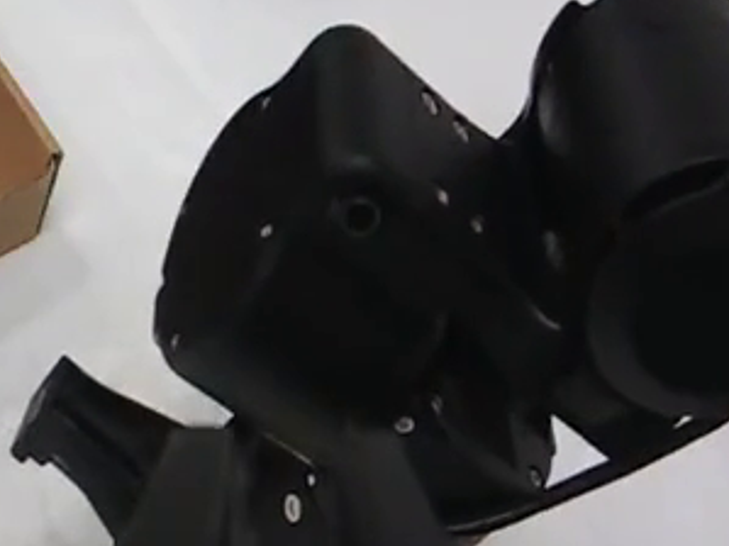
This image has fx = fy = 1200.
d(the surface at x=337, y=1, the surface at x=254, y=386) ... 43.5 cm
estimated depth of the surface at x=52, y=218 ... 49.2 cm
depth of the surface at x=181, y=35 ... 60.1 cm
